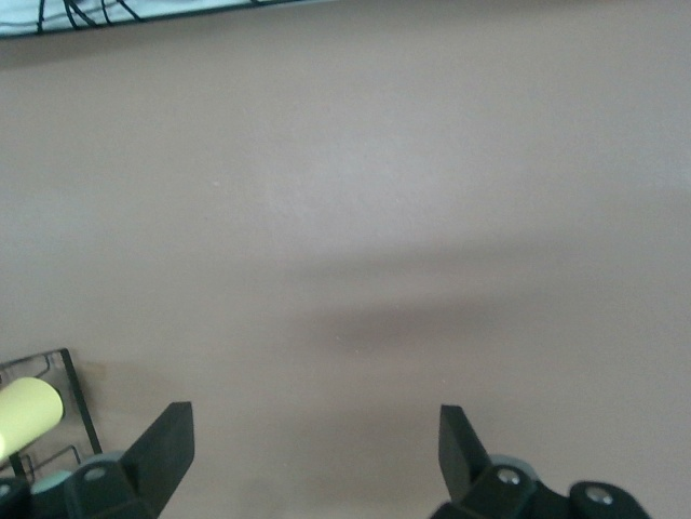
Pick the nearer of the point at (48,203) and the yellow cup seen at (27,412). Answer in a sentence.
Looking at the point at (48,203) and the yellow cup seen at (27,412), the camera sits closer to the yellow cup seen at (27,412).
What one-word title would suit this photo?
Gripper
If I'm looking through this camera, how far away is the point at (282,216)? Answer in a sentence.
In camera coordinates, the point at (282,216) has a depth of 54.9 cm.
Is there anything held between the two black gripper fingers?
No, nothing
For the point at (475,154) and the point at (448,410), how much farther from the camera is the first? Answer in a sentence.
The point at (475,154) is more remote from the camera than the point at (448,410) by 38.0 cm.
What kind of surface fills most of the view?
It is a smooth, plain, beige-grey surface with soft reflections.
